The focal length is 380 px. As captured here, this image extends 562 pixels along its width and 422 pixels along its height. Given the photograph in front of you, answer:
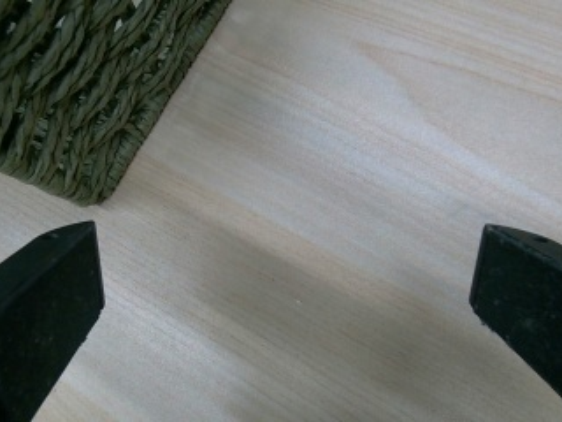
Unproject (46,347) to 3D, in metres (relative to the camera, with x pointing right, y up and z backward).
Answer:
(-0.042, -0.025, -0.066)

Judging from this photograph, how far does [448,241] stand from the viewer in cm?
12.1

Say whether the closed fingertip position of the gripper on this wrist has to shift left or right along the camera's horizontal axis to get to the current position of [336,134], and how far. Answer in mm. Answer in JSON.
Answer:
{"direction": "right", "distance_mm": 18}

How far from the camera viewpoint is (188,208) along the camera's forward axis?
13.1 cm

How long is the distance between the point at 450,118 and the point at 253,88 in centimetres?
6.7

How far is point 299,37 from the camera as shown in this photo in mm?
140

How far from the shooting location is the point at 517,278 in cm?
8.0

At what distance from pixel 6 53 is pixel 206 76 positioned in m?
0.07

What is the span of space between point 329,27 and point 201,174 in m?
0.07

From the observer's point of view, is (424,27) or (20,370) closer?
(20,370)

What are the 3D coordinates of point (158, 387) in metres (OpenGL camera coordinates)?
(-0.040, -0.057, -0.121)

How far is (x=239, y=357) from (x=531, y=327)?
79 mm

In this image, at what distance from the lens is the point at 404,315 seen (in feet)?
0.39

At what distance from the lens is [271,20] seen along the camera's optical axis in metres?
0.14

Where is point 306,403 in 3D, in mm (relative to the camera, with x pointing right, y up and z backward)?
(7, -58, -116)

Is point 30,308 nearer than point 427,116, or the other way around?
point 30,308

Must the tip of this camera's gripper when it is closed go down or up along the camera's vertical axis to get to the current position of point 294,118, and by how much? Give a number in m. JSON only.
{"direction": "up", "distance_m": 0.039}

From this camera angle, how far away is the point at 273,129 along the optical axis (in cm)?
13.4

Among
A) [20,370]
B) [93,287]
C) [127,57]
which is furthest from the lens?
[127,57]

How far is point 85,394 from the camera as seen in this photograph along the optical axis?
0.12 meters

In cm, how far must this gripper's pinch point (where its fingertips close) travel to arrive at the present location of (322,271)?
2.1

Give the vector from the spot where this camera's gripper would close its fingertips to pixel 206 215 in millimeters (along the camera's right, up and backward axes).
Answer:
(-26, 5, -18)

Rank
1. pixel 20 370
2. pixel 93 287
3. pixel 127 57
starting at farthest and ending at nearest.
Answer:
1. pixel 127 57
2. pixel 93 287
3. pixel 20 370

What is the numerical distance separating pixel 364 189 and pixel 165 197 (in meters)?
0.07

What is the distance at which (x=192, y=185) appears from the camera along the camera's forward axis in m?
0.13

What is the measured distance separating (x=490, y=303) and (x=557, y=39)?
0.320ft

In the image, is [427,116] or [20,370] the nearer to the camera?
[20,370]
